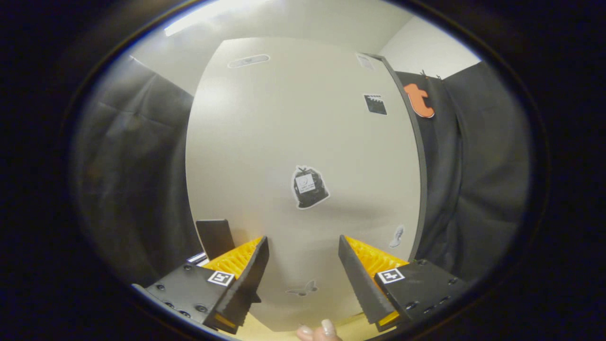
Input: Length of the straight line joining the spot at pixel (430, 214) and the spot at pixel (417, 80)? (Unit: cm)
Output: 80.4
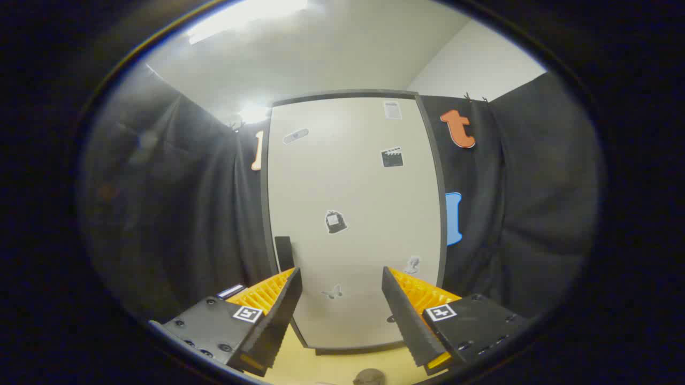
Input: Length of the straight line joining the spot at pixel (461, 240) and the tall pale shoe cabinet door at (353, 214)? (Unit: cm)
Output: 67.9
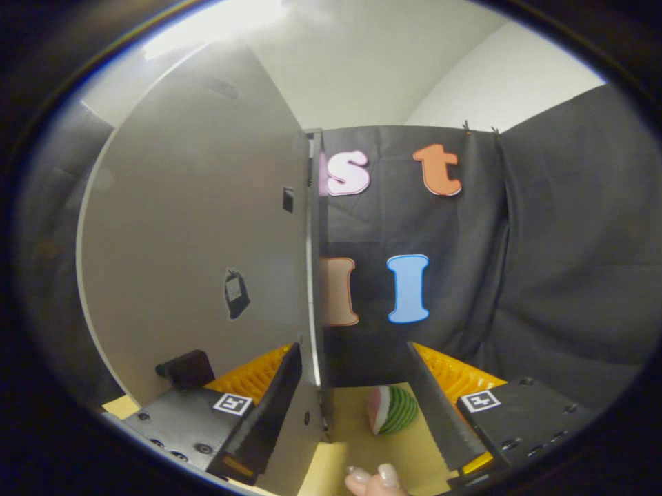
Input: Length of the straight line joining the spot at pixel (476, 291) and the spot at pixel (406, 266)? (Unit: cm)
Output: 26.1
